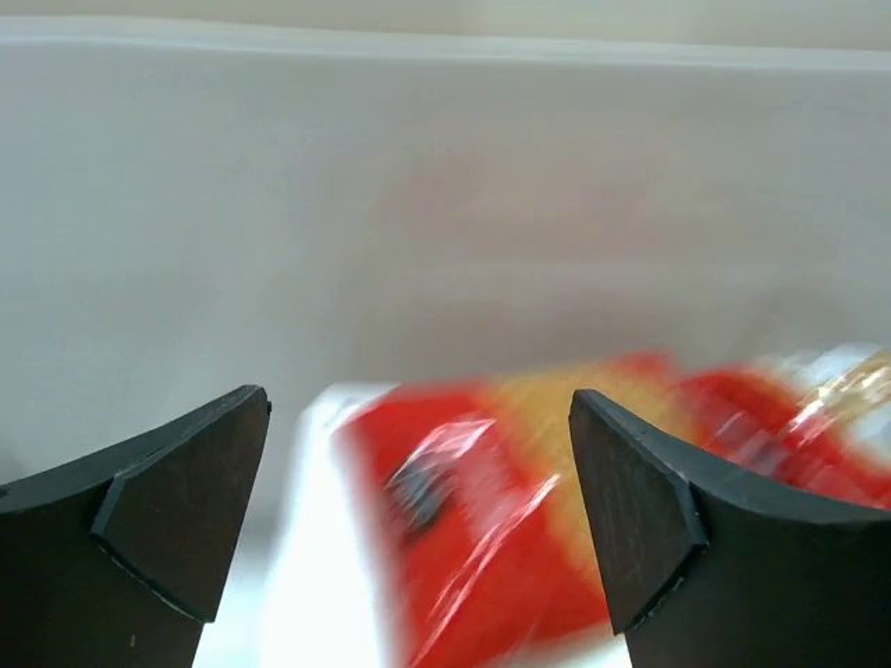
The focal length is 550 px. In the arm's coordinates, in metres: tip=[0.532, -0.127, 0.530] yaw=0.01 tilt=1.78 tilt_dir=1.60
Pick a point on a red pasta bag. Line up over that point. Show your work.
Red pasta bag: at (475, 587)
Spot straight below the gripper: (397, 639)
Error right in the picture ≈ 0.035 m
Error up in the picture ≈ 0.022 m
Picture right, in the arm's axes = (cos(yaw), sin(yaw)) = (cos(0.01), sin(0.01)) = (1.000, 0.010)
Picture up, in the arm's axes = (-sin(yaw), cos(yaw)) = (-0.010, 1.000)
Move = error right * picture right + error up * picture up = 0.035 * (1.000, 0.010) + 0.022 * (-0.010, 1.000) = (0.035, 0.022) m
Goal = tip + move = (0.532, -0.127) + (0.035, 0.022) = (0.567, -0.105) m
Distance to move = sqrt(0.035^2 + 0.022^2) = 0.041 m
Lined up before moving (within 0.02 m)? 0.041 >= 0.02, so no
